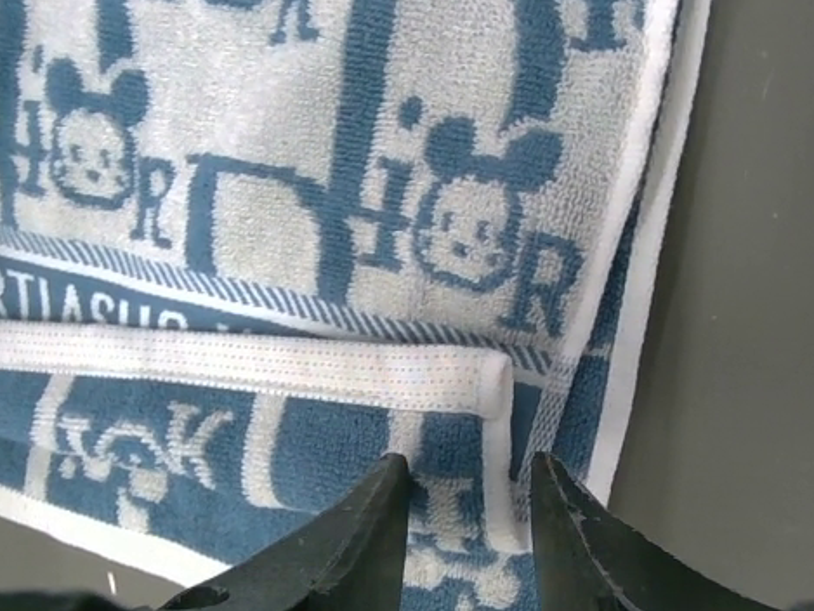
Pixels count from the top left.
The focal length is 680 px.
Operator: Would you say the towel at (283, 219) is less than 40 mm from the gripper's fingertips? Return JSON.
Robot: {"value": false}
